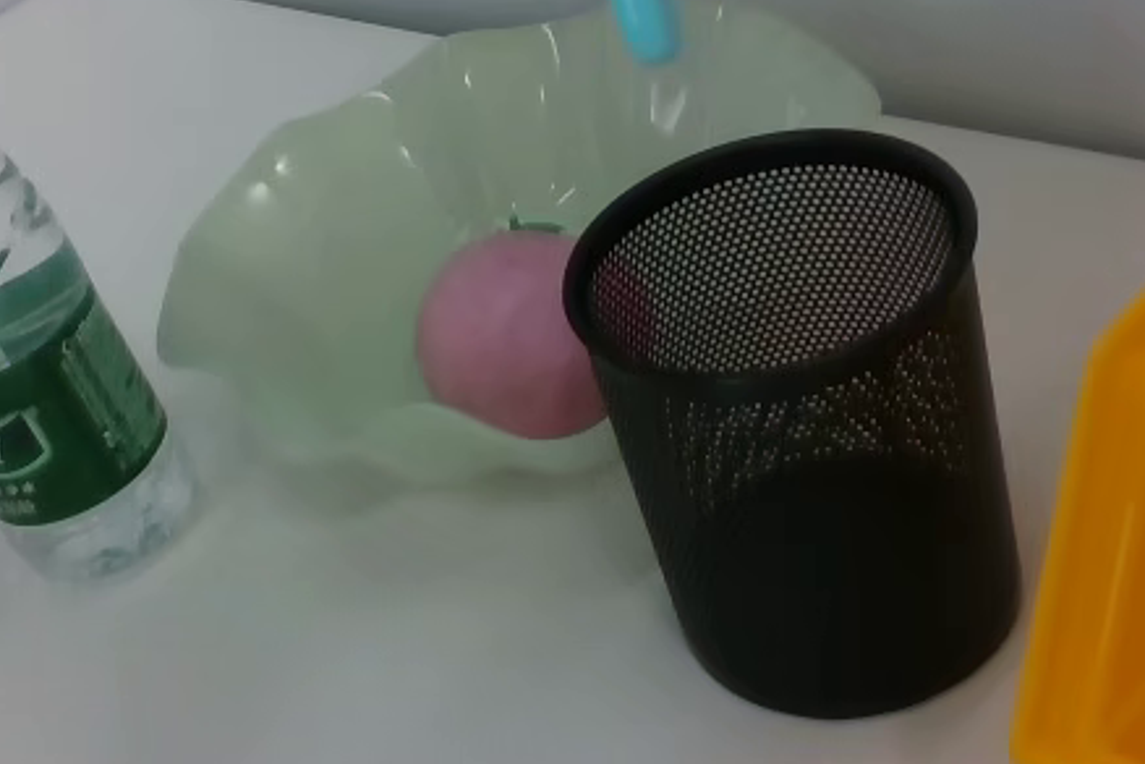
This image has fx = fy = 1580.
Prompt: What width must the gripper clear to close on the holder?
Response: ~3.0 in

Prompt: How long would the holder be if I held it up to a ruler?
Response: ~5.1 in

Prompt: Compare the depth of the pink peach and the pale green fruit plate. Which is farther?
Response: The pale green fruit plate

